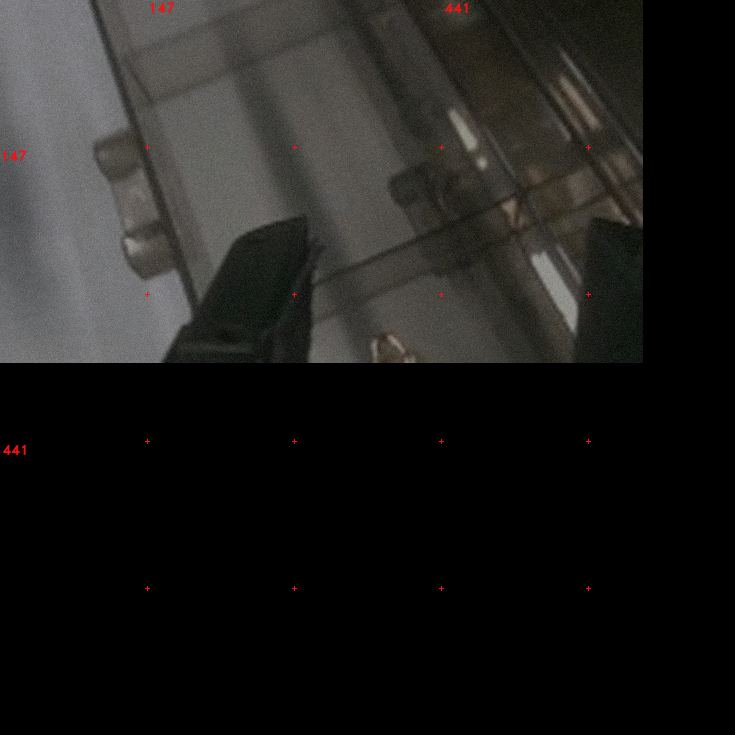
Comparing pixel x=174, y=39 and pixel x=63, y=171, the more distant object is pixel x=63, y=171.
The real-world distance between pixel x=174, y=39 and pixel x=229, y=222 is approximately 0.085 m.
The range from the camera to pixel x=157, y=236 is 0.154 m.
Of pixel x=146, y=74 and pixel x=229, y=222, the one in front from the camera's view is pixel x=146, y=74.
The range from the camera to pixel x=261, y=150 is 0.265 m.
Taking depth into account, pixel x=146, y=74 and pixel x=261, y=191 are 0.081 m apart.
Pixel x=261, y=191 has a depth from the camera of 0.256 m.
